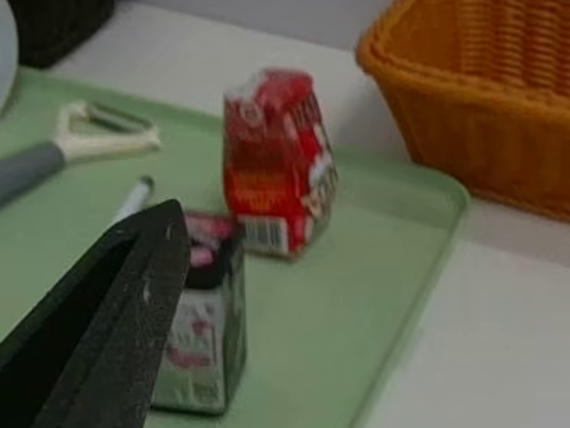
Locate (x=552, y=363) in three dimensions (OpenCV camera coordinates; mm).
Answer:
(128, 71, 419)

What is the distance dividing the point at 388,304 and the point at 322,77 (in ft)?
0.82

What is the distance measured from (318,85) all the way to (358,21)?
7.0 centimetres

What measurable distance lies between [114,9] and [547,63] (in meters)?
0.34

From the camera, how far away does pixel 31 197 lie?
0.52 metres

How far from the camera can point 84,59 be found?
66.9 centimetres

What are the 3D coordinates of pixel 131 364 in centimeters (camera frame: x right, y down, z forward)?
(-1.8, 1.8, 11.1)

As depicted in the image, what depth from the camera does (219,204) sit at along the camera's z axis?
518 mm

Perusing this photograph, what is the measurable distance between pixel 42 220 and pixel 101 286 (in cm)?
40.3

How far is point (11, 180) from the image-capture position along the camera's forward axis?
511 mm

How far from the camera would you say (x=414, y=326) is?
430mm

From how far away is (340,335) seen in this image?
17.03 inches

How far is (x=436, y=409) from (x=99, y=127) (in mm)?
291

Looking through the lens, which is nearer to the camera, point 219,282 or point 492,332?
point 219,282

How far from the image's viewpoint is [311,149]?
0.45 meters

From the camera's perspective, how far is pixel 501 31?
2.009 feet

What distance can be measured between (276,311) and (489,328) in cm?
10.5

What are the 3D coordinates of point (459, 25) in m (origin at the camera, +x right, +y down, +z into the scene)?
(0.118, -0.127, 0.610)

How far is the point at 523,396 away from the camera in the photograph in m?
0.40
